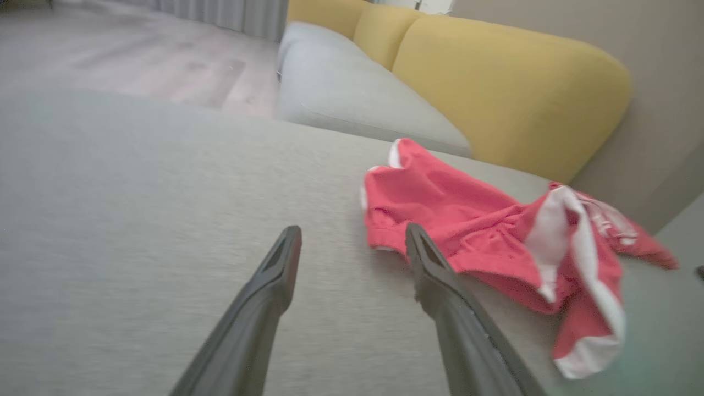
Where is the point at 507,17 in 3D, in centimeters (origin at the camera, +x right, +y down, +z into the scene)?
(70.9, -88.1, 118.4)

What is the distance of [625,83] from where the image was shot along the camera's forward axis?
66.3cm

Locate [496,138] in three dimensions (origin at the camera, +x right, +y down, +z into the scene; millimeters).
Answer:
(435, -216, 805)

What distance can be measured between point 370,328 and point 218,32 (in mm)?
3664

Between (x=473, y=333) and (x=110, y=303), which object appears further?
(x=110, y=303)

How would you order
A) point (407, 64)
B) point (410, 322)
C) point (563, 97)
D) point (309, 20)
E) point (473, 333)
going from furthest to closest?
point (309, 20), point (407, 64), point (563, 97), point (410, 322), point (473, 333)

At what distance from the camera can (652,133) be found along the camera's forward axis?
696 millimetres

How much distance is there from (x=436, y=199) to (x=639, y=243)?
1.310ft

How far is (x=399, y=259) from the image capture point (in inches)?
9.88

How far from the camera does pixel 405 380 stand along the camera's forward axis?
180 millimetres

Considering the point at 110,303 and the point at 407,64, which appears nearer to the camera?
the point at 110,303

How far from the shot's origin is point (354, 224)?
0.268m

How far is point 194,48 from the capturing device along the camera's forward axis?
2.061 meters

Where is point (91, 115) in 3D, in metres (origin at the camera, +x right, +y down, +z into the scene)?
(-0.310, -0.113, 0.304)

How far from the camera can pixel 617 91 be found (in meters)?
0.670

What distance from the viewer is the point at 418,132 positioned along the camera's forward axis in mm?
749

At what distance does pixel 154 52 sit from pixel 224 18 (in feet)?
6.038

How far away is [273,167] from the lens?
30.8 cm

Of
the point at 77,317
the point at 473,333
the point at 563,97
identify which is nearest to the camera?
the point at 473,333

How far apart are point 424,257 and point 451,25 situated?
4.587 feet

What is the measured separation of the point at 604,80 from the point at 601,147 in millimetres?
248

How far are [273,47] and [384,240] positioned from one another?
344.5 centimetres
